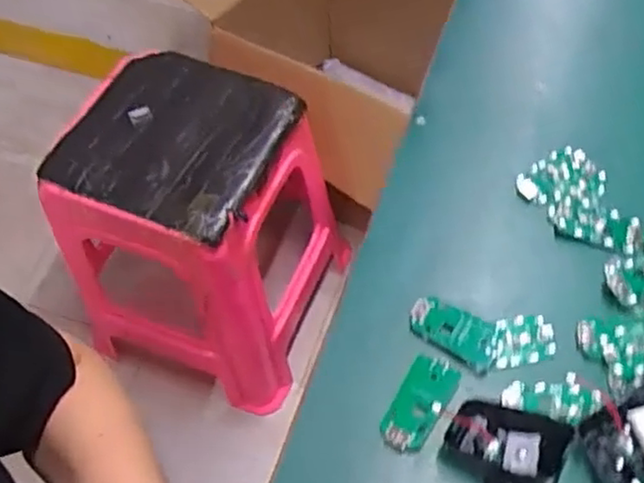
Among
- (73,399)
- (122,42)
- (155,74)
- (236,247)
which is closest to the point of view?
(73,399)

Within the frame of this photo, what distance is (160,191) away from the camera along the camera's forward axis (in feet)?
2.876

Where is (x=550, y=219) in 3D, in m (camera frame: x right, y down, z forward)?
(0.173, -0.017, 0.509)

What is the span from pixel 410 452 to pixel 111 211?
1.901 feet

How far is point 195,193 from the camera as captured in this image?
867 mm

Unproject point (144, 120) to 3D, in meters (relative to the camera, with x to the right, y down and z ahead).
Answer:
(-0.249, -0.170, 0.948)

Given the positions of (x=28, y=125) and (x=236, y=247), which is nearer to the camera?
(x=236, y=247)

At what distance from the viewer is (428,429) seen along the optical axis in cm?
42.6

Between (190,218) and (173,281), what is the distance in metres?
0.688

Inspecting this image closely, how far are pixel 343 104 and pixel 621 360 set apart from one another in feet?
2.454

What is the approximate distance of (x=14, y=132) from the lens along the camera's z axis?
1.572 metres

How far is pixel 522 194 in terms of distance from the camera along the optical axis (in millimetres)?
520

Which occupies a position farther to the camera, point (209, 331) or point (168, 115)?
point (209, 331)

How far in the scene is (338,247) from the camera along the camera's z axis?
128.3 centimetres

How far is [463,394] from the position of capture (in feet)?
1.422

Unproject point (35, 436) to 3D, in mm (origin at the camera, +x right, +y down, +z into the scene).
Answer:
(-156, 106, 370)

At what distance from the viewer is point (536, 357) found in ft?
1.475

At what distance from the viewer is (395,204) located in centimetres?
52.1

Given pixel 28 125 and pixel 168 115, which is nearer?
pixel 168 115

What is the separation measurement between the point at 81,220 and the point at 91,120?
14.5 cm

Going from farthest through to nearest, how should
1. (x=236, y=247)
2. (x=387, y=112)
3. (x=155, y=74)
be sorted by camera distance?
(x=387, y=112)
(x=155, y=74)
(x=236, y=247)

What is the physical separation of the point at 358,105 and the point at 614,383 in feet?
2.461

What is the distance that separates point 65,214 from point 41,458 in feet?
1.978
